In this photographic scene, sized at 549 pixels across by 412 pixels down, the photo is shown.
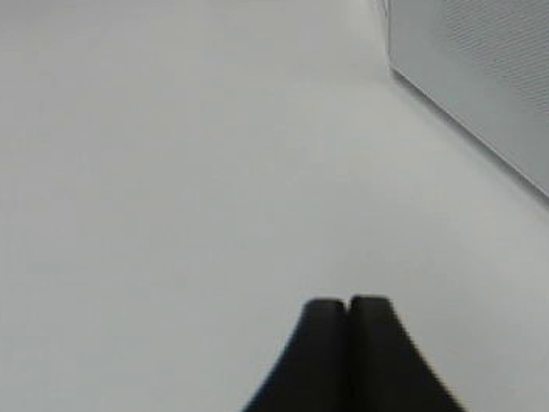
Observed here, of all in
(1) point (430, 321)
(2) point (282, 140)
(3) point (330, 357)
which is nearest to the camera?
(3) point (330, 357)

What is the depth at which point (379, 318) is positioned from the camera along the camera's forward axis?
4.38 inches

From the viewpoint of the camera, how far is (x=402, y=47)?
45.4 cm

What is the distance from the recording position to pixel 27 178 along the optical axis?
461mm

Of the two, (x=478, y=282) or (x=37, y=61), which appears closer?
(x=478, y=282)

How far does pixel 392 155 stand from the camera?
43.5cm

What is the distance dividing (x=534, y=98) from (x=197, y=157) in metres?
0.196

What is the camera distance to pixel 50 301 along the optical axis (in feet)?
1.327

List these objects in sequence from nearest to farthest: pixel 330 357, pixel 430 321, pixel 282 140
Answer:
1. pixel 330 357
2. pixel 430 321
3. pixel 282 140

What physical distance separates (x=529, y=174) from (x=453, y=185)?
4.1cm

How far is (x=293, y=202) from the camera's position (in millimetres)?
424

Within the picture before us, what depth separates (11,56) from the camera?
53.4cm

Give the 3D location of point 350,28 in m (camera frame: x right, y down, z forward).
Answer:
(0.051, -0.121, 0.512)

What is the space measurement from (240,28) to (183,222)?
16.7 centimetres

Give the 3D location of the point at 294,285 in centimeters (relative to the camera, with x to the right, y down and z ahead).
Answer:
(1.0, 4.0, 39.0)

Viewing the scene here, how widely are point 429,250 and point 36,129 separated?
255mm

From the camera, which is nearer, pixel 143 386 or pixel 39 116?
pixel 143 386

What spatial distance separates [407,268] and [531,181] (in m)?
0.089

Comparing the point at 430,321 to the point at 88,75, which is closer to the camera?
the point at 430,321

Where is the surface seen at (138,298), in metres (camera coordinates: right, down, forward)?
(-0.068, 0.046, 0.399)

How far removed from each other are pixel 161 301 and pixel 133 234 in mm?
48

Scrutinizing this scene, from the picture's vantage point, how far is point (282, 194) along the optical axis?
16.85 inches

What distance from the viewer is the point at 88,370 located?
1.236 ft
